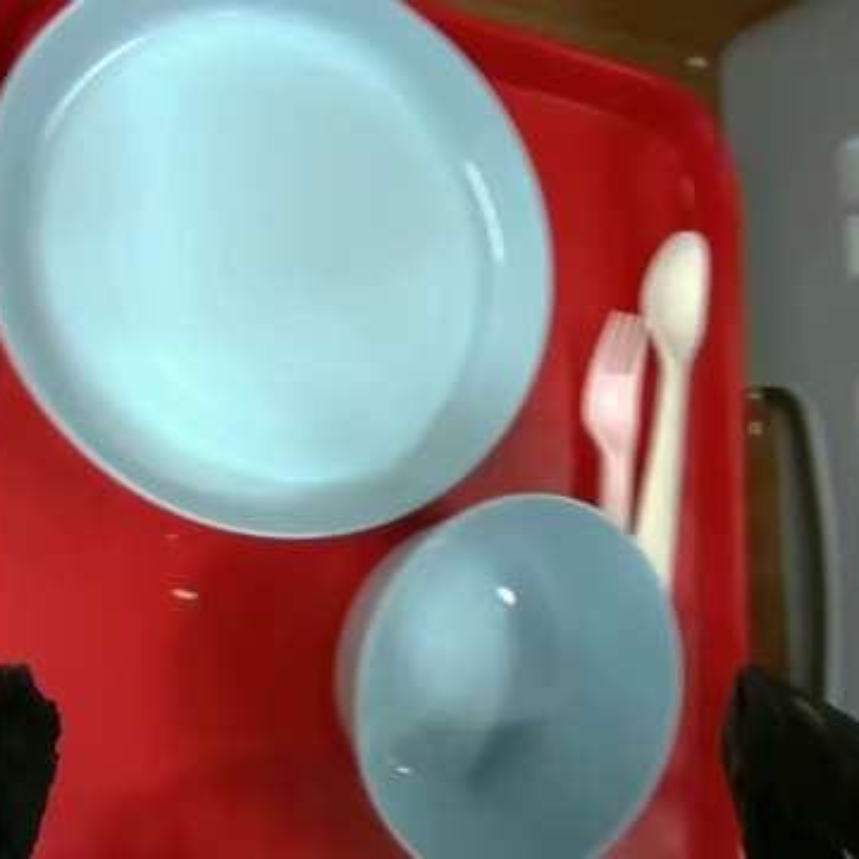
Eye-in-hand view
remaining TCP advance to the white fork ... 214 millimetres
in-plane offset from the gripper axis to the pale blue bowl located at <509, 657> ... right 44 millimetres and down 128 millimetres
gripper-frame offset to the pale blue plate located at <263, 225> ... left 42 millimetres, up 21 millimetres and forward 189 millimetres
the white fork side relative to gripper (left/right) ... right
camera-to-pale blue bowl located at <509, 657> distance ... 286 millimetres
